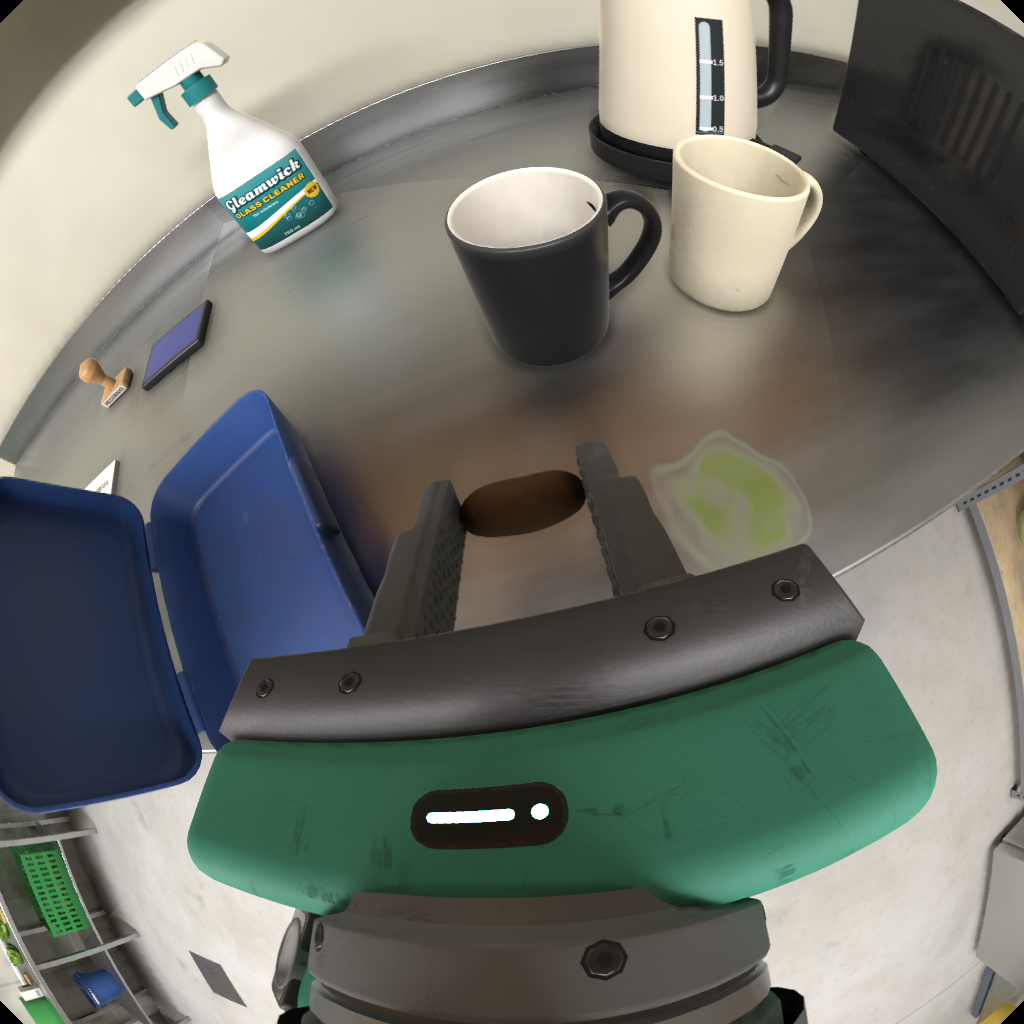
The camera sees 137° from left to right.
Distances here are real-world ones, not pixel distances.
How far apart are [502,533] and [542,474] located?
0.95 inches

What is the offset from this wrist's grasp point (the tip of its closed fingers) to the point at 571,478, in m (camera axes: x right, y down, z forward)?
(0.018, -0.002, -0.011)

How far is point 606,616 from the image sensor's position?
0.204ft

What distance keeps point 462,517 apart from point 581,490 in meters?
0.042

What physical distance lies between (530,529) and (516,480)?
17 mm

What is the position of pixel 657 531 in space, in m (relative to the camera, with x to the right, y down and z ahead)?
(0.033, 0.004, 0.094)

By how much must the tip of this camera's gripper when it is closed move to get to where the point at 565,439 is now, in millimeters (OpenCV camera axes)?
(27, -30, 79)

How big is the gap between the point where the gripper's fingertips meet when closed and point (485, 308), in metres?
0.117

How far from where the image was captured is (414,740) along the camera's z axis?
0.055 m

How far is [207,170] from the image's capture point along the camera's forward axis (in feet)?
1.100

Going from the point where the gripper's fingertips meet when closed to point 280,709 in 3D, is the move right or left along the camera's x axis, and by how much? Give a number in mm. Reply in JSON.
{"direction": "left", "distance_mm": 43}

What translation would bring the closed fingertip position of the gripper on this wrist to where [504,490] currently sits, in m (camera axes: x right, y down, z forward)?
(-0.005, 0.003, -0.012)

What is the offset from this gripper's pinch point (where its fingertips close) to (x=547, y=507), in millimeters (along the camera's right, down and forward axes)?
(9, 8, -14)

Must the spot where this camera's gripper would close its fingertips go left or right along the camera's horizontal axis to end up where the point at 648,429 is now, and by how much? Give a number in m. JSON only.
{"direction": "right", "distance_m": 0.073}

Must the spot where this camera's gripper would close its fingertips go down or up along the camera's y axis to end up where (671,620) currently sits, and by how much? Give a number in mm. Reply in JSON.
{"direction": "down", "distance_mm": 25}

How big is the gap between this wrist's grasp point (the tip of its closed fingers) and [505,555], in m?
0.076

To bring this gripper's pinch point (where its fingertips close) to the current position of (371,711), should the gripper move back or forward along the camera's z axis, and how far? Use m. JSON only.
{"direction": "back", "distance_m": 0.094}

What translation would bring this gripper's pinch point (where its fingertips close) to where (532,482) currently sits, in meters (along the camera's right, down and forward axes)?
(0.004, 0.000, -0.013)

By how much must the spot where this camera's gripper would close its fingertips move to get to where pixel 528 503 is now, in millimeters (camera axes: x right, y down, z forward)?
(3, 7, -15)

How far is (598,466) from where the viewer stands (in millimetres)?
126
